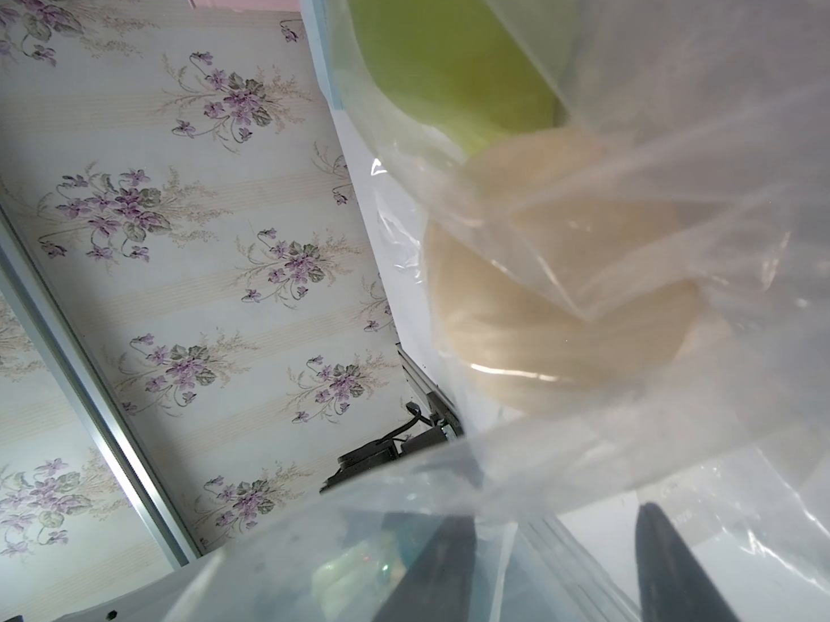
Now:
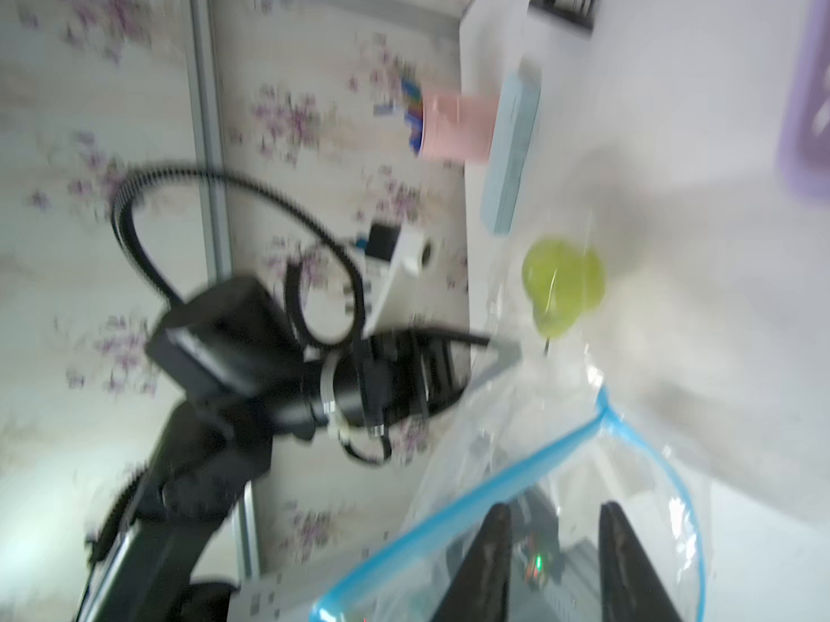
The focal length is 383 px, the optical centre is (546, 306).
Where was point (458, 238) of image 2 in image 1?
[336, 137]
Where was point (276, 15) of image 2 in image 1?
out of view
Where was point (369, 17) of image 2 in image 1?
out of view
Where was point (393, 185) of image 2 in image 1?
[217, 75]
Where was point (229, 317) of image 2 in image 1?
moved
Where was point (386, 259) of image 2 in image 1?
moved
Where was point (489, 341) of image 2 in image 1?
moved
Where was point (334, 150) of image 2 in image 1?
[106, 30]
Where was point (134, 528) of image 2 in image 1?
moved
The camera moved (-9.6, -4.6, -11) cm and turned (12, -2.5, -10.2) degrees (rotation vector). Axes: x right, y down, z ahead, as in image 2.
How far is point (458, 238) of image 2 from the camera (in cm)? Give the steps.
Same point in image 1: (336, 137)
Lens distortion: small, but non-square pixels can throw off triangulation
Estimated depth ≈ 81.0 cm
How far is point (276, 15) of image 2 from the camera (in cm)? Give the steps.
Same point in image 1: out of view, so can't triangulate
Estimated depth ≈ 61.3 cm
